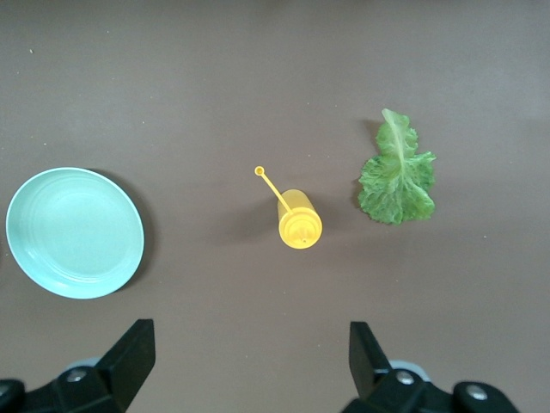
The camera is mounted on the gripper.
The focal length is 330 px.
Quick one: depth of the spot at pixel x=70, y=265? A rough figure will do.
51 cm
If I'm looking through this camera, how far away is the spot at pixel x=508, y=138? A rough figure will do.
48 cm
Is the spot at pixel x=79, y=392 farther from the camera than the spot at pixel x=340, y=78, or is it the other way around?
the spot at pixel x=340, y=78
